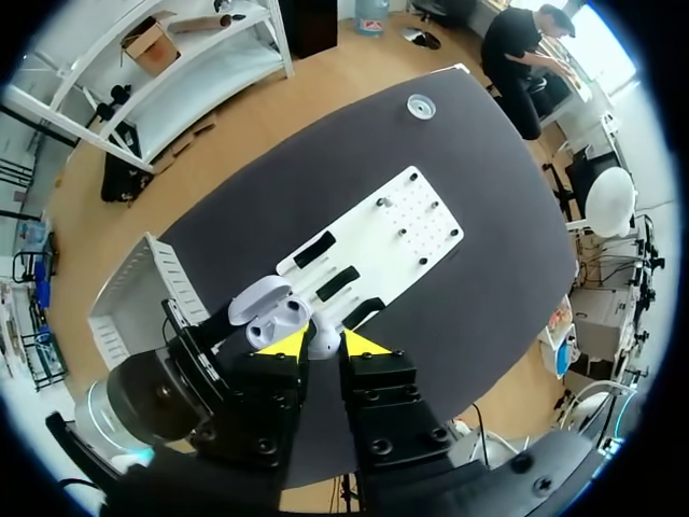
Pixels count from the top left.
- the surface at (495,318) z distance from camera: 14.2in
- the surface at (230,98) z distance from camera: 46.1in
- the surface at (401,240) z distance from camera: 14.2in
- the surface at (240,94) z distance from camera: 46.1in
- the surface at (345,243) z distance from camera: 14.2in
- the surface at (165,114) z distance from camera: 39.5in
